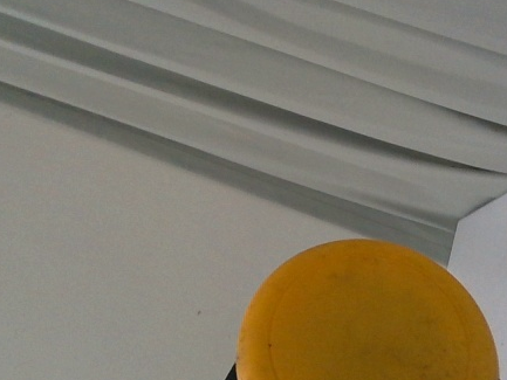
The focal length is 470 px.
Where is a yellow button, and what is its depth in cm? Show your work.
Position in the image: (367, 367)
Edges: (237, 364), (497, 364)
Size in the image = 497 − 237 = 260 px
Real size ≈ 3.7 cm
Depth = focal length × real size ÷ size in the image = 470 × 3.7 ÷ 260 = 6.7 cm
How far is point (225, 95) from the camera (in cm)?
63.5
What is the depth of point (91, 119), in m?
0.844
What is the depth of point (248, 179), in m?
0.855
